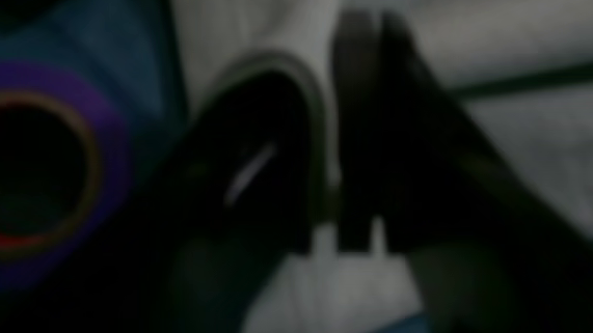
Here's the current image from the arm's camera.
Tell me how far into the scene the surface at (227,40) sits, measured from the camera. Roughly is fine.
About 6 inches.
What's the camera's distance to the surface at (582,197)? Roughly is fine.
7 inches or so.
Please report the distance between the lens and the surface at (588,160). Roughly is fine.
The depth is 7 inches.
If I'm looking through this camera, how far away is the surface at (555,46)? Roughly is fine.
Roughly 6 inches.
So how far away from us is the surface at (129,8) in this picture? Roughly is fine.
The depth is 6 inches.
What's the camera's distance to the surface at (348,313)? Roughly is fine.
I'd say 6 inches.
